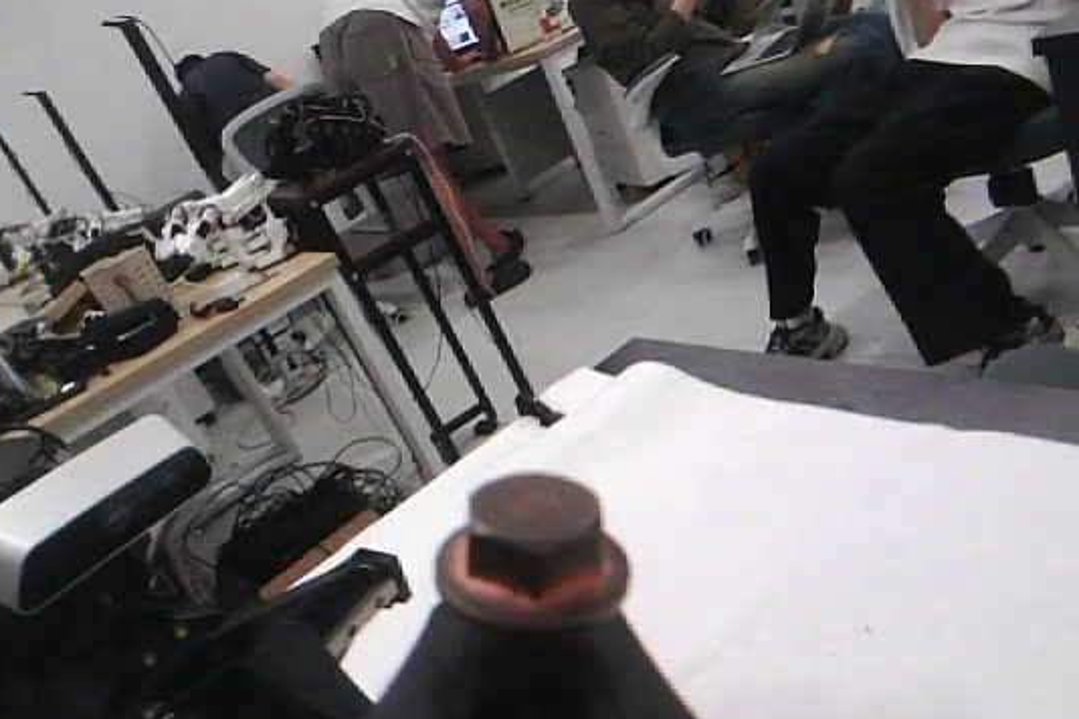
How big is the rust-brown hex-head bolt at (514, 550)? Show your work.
True size ≈ 1.9 cm
Edge pixels: (443, 550), (621, 550)
Size in pixels = 621 − 443 = 178 px
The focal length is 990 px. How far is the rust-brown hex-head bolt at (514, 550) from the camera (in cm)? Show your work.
Depth = focal length × true size / size in pixels = 990 × 1.9 / 178 = 10.6 cm
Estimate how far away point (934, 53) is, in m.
1.844
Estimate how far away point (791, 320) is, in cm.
222.8
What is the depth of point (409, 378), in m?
2.244
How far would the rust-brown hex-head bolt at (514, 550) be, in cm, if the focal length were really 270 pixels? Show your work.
Depth = focal length × true size / size in pixels = 270 × 1.9 / 178 = 2.9 cm
